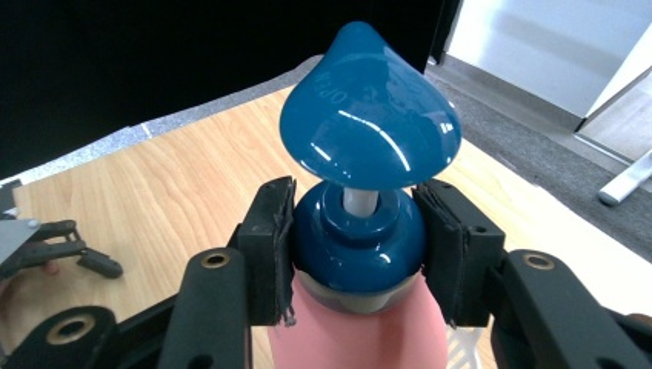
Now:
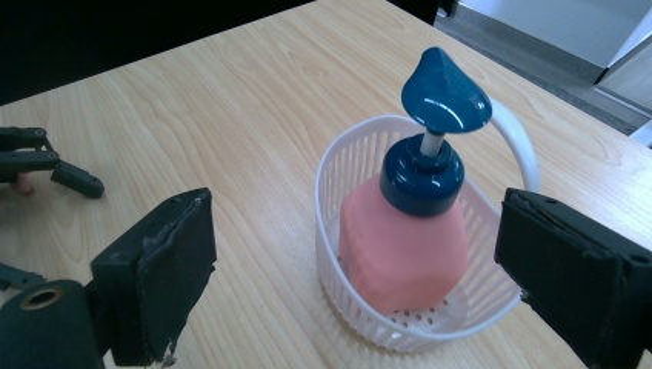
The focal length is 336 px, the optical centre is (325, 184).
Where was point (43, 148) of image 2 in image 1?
[72, 236]
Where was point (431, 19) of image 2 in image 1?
[421, 67]
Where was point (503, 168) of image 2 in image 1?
hidden
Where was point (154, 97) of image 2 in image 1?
[166, 176]
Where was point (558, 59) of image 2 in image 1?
[541, 107]
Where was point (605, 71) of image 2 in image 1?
[583, 120]
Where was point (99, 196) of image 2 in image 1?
[117, 276]
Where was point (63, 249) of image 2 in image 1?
hidden
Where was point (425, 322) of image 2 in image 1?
out of view
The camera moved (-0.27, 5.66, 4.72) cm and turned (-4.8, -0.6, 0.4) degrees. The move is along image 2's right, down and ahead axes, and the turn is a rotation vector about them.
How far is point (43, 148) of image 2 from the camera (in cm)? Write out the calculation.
Same point in image 1: (72, 236)
Lens distortion: small
With the camera's turn undone = (72, 236) rotated by (4.8, 0.6, -0.4) degrees = (80, 209)
Shift in y = 209 - 148 = 61 px
Pixels from centre = 209 - 184 = 25 px
Depth = (focal length * move down - pixels from centre * move ahead) / shift = (336 * 5.66 - 25 * 4.72) / 61 = (1901.76 - 118) / 61 = 1783.76 / 61 = 29.2 cm
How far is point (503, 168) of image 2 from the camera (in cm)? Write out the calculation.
Same point in image 1: hidden, so can't triangulate
Depth by eye: about 32.2 cm
